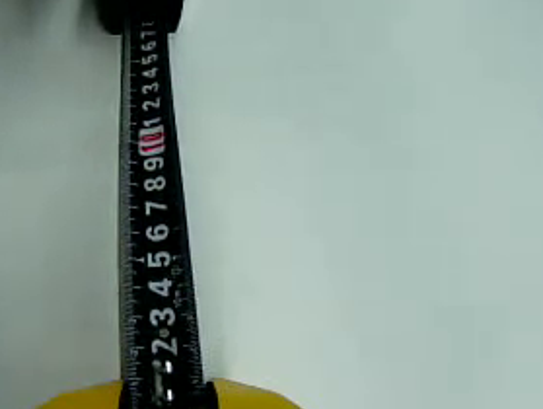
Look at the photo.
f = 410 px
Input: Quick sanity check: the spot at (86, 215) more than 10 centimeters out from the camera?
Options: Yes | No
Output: Yes
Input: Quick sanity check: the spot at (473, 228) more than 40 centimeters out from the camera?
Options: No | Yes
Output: No
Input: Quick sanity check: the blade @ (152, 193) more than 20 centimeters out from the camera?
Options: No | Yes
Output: No
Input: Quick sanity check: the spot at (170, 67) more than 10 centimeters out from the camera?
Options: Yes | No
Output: Yes
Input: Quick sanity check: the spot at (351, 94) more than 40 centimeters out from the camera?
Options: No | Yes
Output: No
